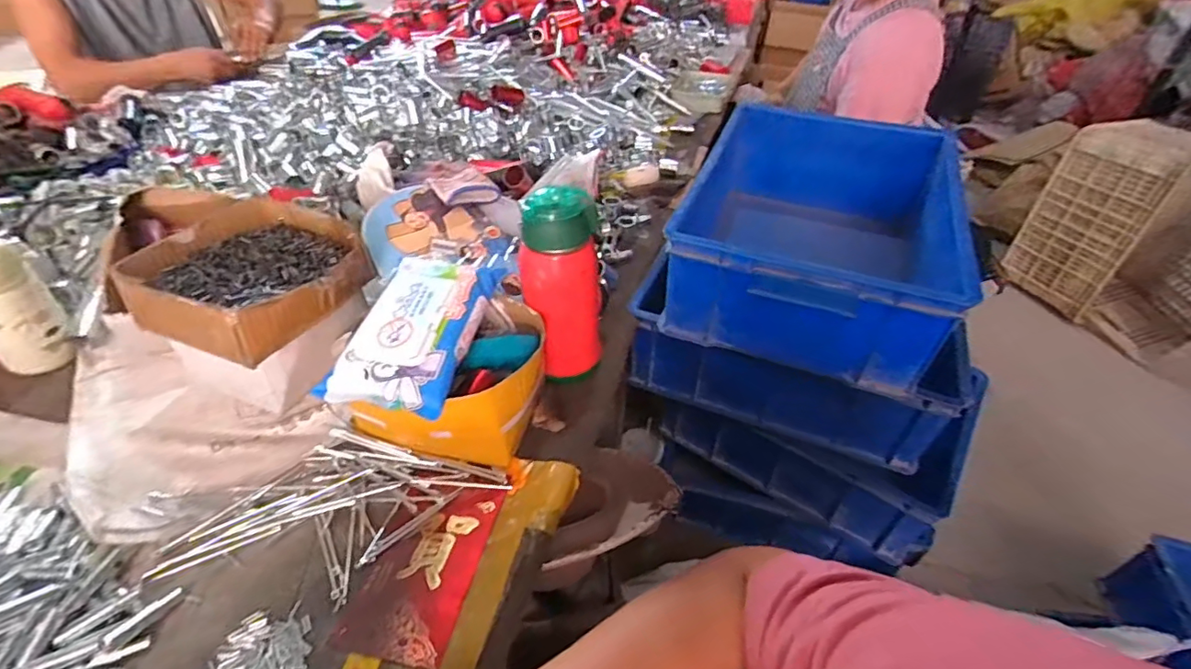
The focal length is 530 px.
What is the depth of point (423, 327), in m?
0.455
